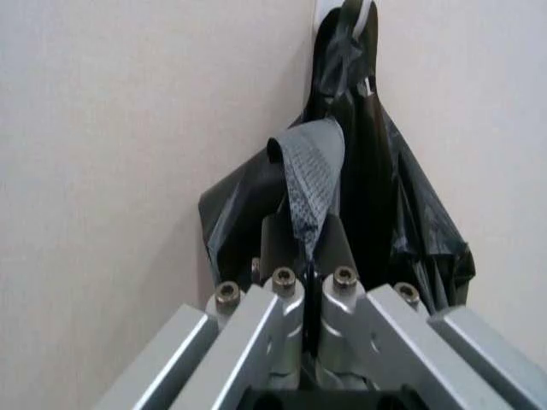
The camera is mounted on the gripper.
Operator: Is the gap between the camera and pixel (322, 240) smaller than 22 centimetres? True or false?
Robot: true
Operator: Is the gap between the camera and pixel (234, 338) smaller than 10 centimetres? True or false?
Robot: true
Operator: Is the gap between the camera and pixel (114, 50) smaller than 50 centimetres? True or false?
Robot: true
Operator: Is the gap between the camera and pixel (276, 41) smaller than 12 centimetres? True or false?
Robot: false
